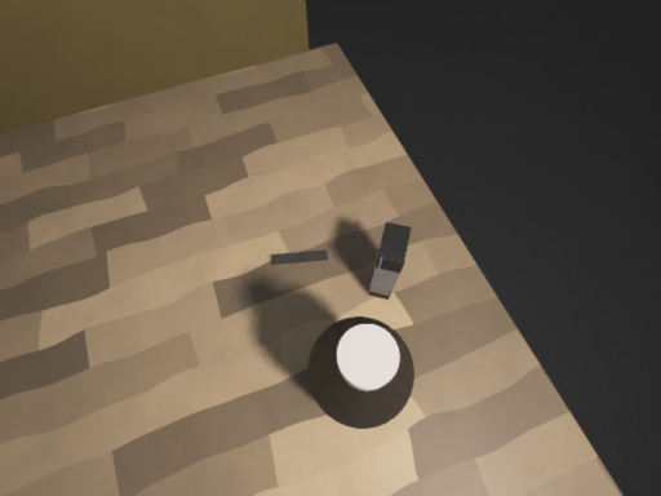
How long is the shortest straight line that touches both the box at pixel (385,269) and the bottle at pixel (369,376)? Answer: 2.3 inches.
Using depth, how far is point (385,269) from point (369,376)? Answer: 5.7 inches.
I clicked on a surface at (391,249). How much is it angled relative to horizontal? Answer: 0 degrees.
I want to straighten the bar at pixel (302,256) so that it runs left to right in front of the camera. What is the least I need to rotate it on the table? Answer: 5 degrees.
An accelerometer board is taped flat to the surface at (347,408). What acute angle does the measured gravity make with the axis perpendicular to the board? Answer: 61 degrees.
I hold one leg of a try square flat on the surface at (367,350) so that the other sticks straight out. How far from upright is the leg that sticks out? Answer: 0 degrees.
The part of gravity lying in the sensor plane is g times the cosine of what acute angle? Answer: 64 degrees.
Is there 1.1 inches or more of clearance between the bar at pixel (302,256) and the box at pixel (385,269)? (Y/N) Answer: Y.
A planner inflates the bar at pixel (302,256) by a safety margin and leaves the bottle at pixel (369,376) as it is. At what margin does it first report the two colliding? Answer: 3.9 inches.
